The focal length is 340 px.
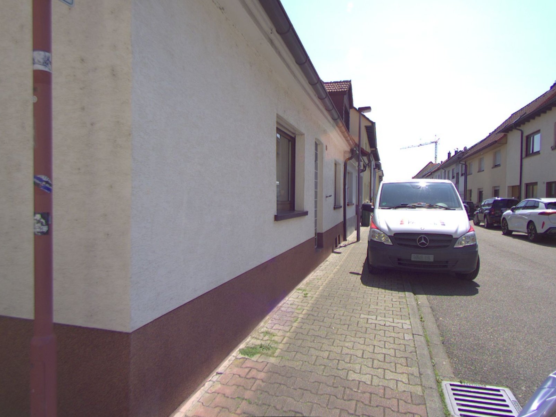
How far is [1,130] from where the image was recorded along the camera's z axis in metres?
2.26

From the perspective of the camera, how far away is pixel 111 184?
2.05 metres

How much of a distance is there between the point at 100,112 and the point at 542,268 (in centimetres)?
835

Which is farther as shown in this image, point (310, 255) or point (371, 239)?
point (371, 239)

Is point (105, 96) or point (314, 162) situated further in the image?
point (314, 162)

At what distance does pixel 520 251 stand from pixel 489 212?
10104 mm

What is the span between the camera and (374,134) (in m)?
25.9

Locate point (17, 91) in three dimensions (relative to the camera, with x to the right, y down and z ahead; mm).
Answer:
(-1655, -715, 2215)

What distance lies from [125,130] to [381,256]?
16.3ft

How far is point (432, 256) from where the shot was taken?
5.72 metres

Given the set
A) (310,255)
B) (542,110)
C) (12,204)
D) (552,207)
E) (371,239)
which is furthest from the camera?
(542,110)

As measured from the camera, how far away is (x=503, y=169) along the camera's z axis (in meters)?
25.4

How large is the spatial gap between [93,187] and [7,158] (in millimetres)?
698

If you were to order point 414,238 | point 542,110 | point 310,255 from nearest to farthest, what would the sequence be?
point 414,238 → point 310,255 → point 542,110

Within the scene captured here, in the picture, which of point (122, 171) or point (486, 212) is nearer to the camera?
point (122, 171)

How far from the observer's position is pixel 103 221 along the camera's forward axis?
6.74ft

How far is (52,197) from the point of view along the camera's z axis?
1.77m

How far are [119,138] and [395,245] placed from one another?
502 cm

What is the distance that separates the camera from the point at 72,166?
2124 mm

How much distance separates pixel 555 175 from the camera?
17463 millimetres

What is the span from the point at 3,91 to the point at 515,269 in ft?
27.0

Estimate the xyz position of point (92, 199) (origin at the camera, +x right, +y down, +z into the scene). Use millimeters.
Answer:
(-1101, -49, 2077)

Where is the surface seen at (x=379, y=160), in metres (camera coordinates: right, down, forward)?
(12.54, -5.63, 41.99)
